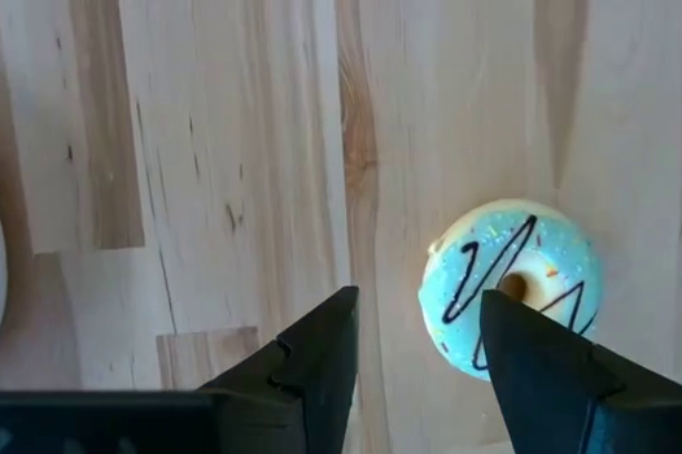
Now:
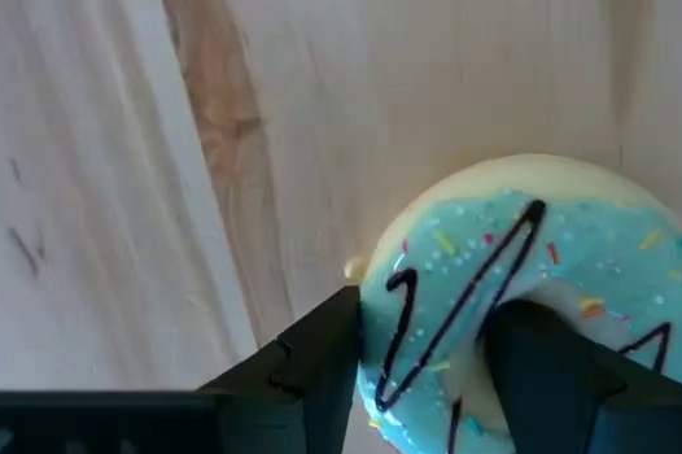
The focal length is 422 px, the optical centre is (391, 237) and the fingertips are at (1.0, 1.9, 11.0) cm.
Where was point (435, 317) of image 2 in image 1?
[483, 269]
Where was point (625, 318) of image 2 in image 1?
[566, 278]
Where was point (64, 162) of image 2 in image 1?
[268, 172]
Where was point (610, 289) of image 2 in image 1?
[560, 262]
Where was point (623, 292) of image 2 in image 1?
[565, 264]
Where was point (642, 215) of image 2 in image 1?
[573, 229]
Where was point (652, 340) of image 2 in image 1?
[576, 290]
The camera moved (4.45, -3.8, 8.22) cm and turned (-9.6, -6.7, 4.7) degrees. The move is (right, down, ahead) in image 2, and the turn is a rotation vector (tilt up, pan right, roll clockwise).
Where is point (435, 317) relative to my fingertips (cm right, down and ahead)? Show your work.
Match in image 1: (483, 269)
Lens distortion: small
Corrected for the turn = (483, 269) rotated by (9.6, 6.7, -4.7) degrees = (536, 188)
Disparity in y = 188 - 317 = -129 px
Pixels from centre = 188 - 237 = -49 px
Depth = (focal length * move down - pixels from centre * move ahead) / disparity = (422 * (-3.8) - (-49) * 8.22) / (-129) = (-1603.6 - (-402.78)) / (-129) = -1200.82 / (-129) = 9.3 cm
Right of the camera = (x - centre x) * depth / focal length = (435 - 391) * 9.3 / 422 = 1.0 cm
Down from the camera = (y - centre y) * depth / focal length = (317 - 237) * 9.3 / 422 = 1.8 cm
Offset = (right, down, depth) - fingertips = (1.0, 1.8, 9.3) - (1.0, 1.9, 11.0) = (0.0, -0.1, -1.7) cm
Between the fingers? yes
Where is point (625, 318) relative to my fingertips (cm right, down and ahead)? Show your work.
Match in image 1: (566, 278)
Lens distortion: small
Corrected for the turn = (566, 278) rotated by (9.6, 6.7, -4.7) degrees = (627, 190)
Disparity in y = 190 - 318 = -128 px
Pixels from centre = 190 - 237 = -47 px
Depth = (focal length * move down - pixels from centre * move ahead) / disparity = (422 * (-3.8) - (-47) * 8.22) / (-128) = (-1603.6 - (-386.34)) / (-128) = -1217.26 / (-128) = 9.5 cm
Right of the camera = (x - centre x) * depth / focal length = (625 - 391) * 9.5 / 422 = 5.3 cm
Down from the camera = (y - centre y) * depth / focal length = (318 - 237) * 9.5 / 422 = 1.8 cm
Offset = (right, down, depth) - fingertips = (5.3, 1.8, 9.5) - (1.0, 1.9, 11.0) = (4.3, -0.1, -1.5) cm
Between the fingers? maybe
